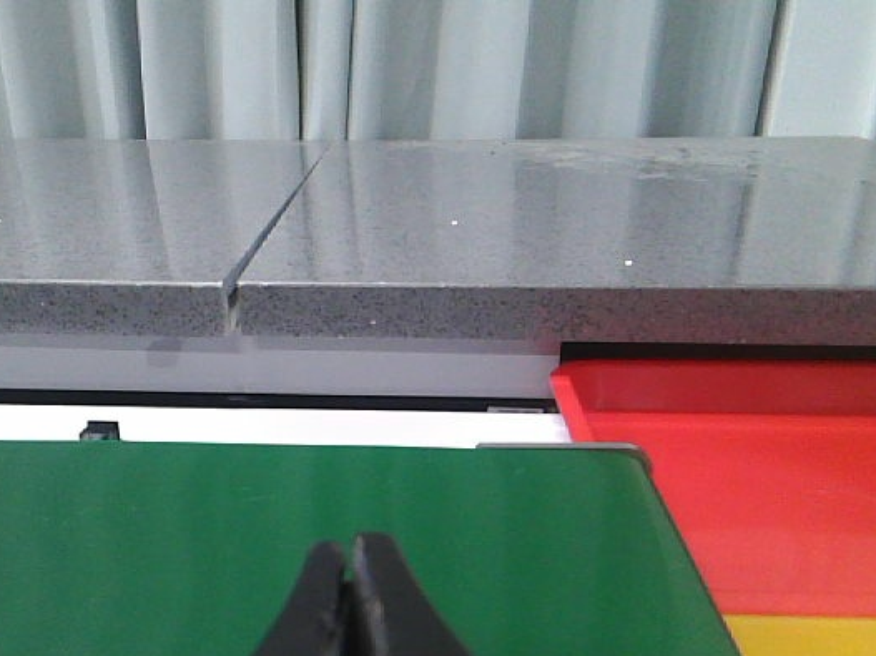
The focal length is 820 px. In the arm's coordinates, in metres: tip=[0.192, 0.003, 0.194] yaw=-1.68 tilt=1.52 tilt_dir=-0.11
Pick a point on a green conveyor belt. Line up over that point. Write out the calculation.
Green conveyor belt: pixel (80, 560)
Going straight down, the gripper lands: below the picture
Offset right in the picture ≈ -0.110 m
Offset up in the picture ≈ 0.170 m
Picture right, in the arm's axes = (cos(yaw), sin(yaw)) = (cos(-1.68), sin(-1.68)) = (-0.109, -0.994)
Picture up, in the arm's axes = (-sin(yaw), cos(yaw)) = (0.994, -0.109)
Move = offset right × picture right + offset up × picture up = -0.110 × (-0.109, -0.994) + 0.170 × (0.994, -0.109) = (0.181, 0.091) m
New position = tip + move = (0.192, 0.003) + (0.181, 0.091) = (0.373, 0.094) m
Distance to move = √(0.181² + 0.091²) = 0.203 m
Lined up already (within 0.02 m)? 0.203 ≥ 0.02, so no
